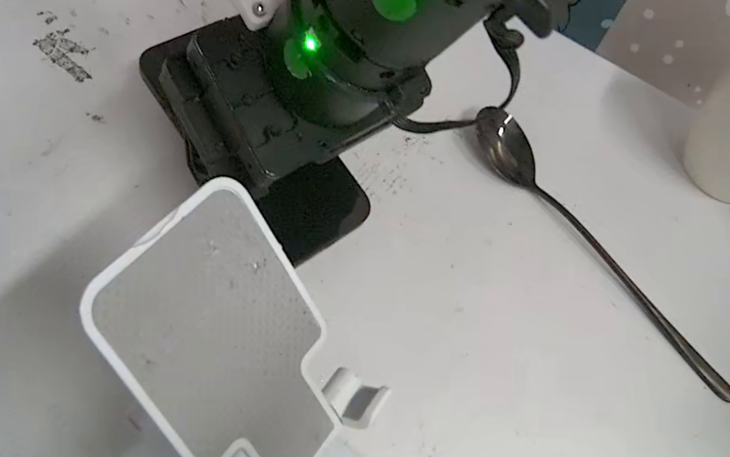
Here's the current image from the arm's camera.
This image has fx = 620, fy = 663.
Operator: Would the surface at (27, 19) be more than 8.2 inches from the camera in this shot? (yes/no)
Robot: yes
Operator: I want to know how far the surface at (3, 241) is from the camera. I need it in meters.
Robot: 0.298 meters
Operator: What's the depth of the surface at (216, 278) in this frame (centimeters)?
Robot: 19.2 centimeters
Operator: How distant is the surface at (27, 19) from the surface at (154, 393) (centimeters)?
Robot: 31.2 centimeters
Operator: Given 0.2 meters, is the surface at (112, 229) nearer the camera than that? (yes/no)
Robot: no
